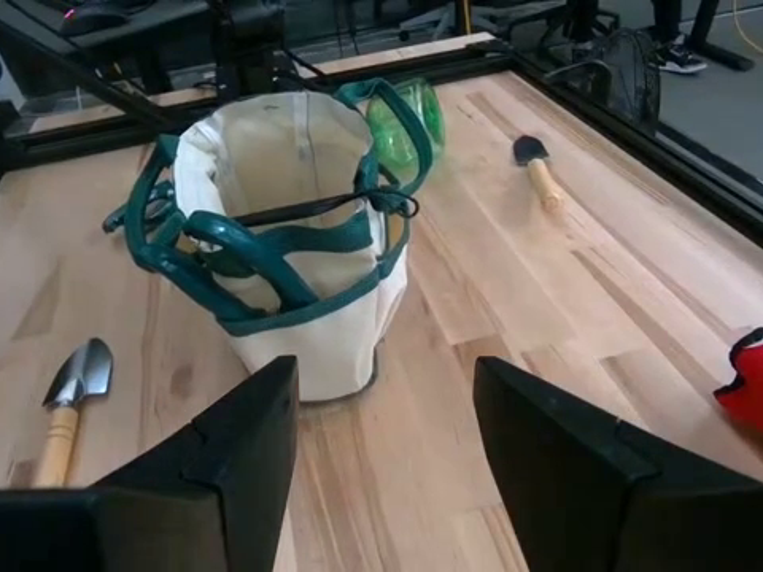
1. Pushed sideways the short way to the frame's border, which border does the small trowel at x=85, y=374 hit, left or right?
left
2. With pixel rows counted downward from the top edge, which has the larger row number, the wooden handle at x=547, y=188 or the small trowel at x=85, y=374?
the small trowel
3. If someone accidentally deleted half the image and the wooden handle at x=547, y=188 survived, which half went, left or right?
left
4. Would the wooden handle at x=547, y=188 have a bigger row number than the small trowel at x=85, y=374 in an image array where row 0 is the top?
no
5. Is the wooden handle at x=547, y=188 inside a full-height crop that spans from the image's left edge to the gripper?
no
